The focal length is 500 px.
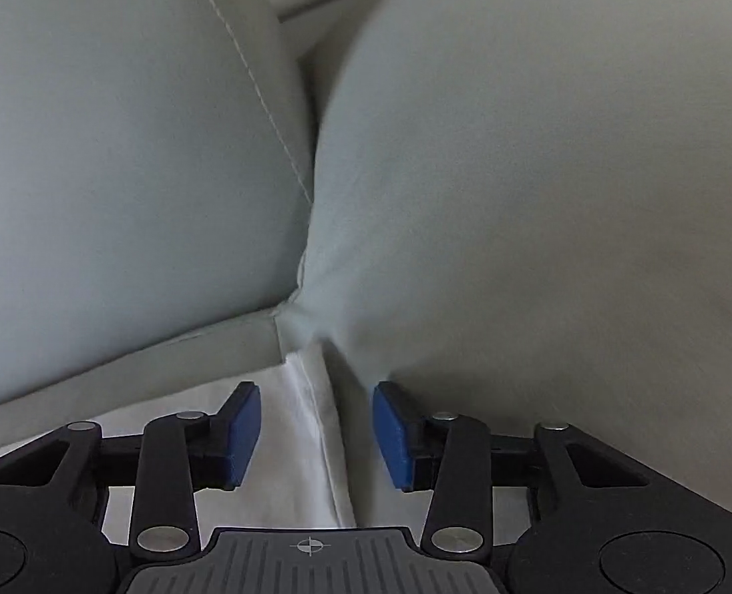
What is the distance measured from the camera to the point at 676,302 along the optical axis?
100mm

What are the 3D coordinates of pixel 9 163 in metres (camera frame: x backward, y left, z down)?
(-0.158, 0.143, -0.055)

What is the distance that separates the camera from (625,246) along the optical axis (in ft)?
0.362

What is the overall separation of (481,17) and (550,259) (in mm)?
93

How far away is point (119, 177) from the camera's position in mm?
171

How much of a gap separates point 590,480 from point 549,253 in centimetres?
6.2

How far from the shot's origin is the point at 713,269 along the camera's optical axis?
0.095m

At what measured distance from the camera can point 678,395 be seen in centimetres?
9.6

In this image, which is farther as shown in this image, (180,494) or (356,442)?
(356,442)

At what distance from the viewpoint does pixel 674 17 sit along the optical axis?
0.112m

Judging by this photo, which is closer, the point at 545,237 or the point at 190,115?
the point at 545,237

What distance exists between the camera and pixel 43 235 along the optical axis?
7.01 inches

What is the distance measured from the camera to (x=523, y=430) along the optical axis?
0.122 metres

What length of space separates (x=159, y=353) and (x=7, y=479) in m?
0.154

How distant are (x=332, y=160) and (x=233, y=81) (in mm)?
48

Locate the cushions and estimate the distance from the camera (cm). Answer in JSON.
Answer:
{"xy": [37, 127], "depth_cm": 15.3}

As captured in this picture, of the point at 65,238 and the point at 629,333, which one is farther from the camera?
the point at 65,238

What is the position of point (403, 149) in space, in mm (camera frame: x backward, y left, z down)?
(-161, -13, -49)
